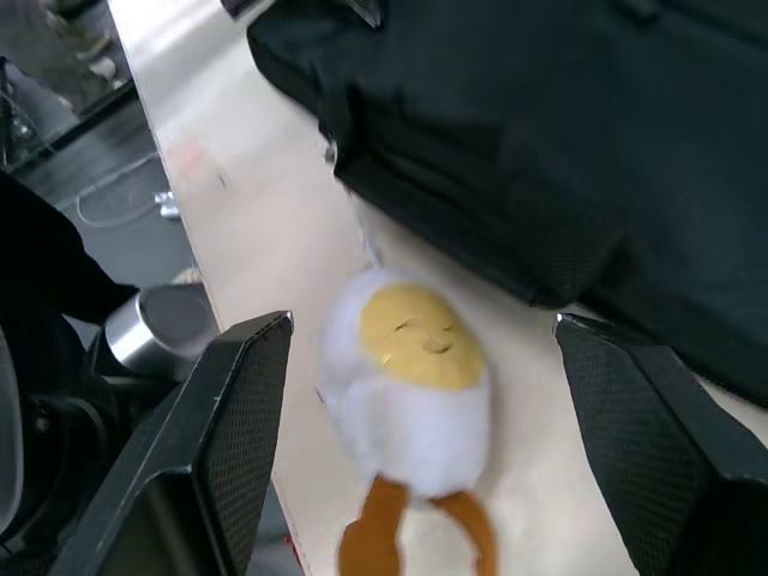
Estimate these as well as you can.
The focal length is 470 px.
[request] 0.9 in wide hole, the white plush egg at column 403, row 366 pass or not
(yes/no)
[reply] no
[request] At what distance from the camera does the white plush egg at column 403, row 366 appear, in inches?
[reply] 5.5
